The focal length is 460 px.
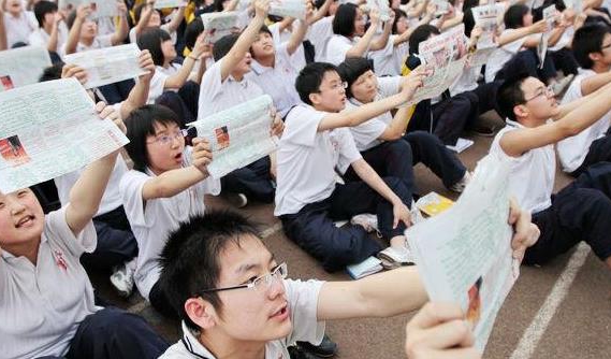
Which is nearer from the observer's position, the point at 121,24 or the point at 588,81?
the point at 588,81

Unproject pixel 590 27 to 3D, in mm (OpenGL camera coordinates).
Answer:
(2558, 1380, -4233)

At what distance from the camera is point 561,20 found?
5377mm

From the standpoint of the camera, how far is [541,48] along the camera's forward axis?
522 centimetres

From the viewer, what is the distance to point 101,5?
4884mm

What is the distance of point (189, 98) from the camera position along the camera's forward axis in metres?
4.89

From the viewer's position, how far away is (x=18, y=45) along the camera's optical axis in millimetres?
5488

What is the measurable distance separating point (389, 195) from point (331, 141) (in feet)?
1.96

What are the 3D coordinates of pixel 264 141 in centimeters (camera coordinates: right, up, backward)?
(-24, 22, -256)

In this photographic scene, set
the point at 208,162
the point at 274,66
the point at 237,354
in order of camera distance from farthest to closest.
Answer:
1. the point at 274,66
2. the point at 208,162
3. the point at 237,354

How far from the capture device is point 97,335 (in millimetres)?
1953

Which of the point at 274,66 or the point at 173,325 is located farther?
the point at 274,66

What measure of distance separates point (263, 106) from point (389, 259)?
152cm

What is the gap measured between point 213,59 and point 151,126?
2761 millimetres

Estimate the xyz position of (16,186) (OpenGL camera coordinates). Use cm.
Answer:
(-100, -2, -151)

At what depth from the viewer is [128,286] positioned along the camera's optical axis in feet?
10.1

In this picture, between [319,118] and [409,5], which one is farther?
[409,5]

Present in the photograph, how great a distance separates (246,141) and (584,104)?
1874mm

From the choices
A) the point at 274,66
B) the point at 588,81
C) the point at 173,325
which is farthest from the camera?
the point at 274,66

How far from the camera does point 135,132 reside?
2563 mm

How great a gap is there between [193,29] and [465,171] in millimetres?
3232

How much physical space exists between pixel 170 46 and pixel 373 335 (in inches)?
136

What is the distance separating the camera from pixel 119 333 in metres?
1.95
